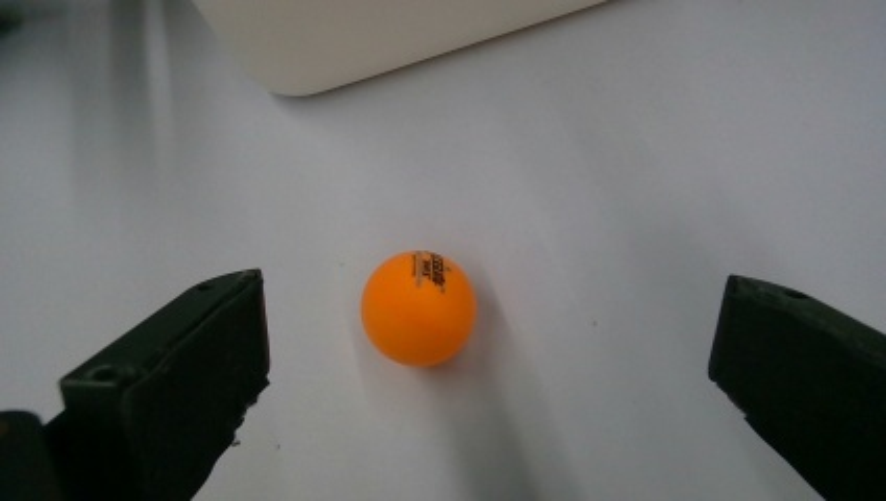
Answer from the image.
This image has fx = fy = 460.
Measured across, the orange ball comes to 0.038 metres.
